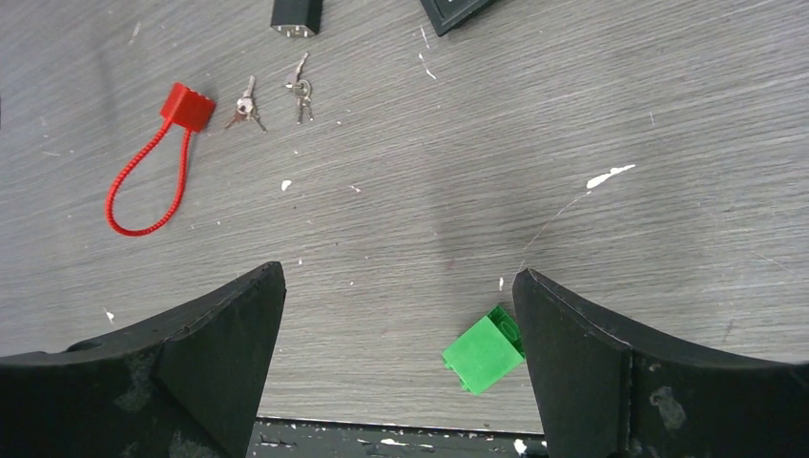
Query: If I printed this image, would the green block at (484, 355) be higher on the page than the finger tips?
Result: no
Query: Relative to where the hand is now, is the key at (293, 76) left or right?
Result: left
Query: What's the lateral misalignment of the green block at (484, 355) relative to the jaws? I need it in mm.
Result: right: 47 millimeters
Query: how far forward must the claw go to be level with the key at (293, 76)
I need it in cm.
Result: 21.3 centimeters
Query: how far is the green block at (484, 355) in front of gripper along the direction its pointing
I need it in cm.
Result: 1.3 centimeters
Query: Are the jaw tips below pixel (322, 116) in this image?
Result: yes
